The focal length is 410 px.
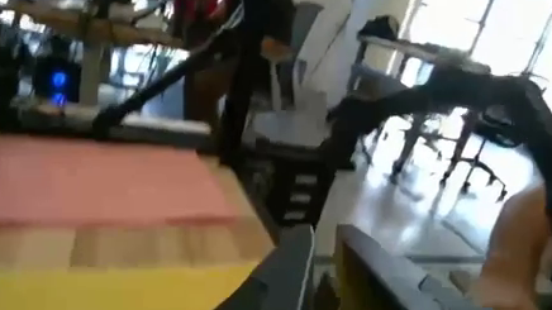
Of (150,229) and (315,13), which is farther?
(315,13)

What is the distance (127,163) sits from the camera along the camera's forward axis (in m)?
0.64

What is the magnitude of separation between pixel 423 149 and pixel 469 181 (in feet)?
1.59

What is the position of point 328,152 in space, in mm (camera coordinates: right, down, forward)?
(109, -5, 843)

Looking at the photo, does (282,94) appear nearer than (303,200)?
No

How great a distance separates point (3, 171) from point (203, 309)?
1.105 ft

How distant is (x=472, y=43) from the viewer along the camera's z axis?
15.339ft

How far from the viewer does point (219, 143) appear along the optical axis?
76.1 centimetres

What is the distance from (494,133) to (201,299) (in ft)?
12.26

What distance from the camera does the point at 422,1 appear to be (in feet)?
14.46

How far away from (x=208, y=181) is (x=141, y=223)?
16.6 centimetres

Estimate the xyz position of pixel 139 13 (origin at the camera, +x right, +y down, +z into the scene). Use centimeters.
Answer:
(-81.9, -85.4, 254.6)

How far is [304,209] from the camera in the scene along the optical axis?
2.805ft

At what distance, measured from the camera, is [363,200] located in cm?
280.3

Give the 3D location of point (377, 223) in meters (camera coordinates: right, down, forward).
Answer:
(0.630, 0.422, 2.489)

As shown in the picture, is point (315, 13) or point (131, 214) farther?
point (315, 13)

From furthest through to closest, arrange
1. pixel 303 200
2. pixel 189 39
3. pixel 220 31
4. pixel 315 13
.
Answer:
pixel 315 13 → pixel 189 39 → pixel 303 200 → pixel 220 31

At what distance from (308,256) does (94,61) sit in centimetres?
261.9

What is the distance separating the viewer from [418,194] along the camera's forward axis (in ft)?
10.44

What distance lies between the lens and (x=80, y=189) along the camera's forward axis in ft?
1.75

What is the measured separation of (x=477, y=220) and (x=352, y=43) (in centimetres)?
218.6

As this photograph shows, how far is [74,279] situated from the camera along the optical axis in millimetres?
383

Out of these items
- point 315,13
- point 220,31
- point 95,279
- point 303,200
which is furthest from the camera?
point 315,13
